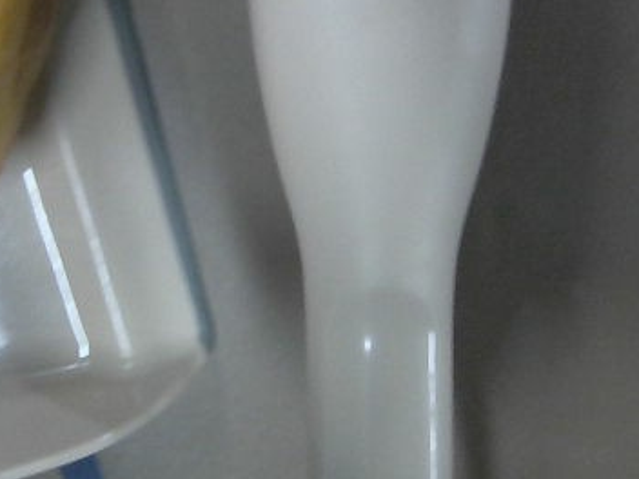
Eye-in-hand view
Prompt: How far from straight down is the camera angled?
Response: ~13°

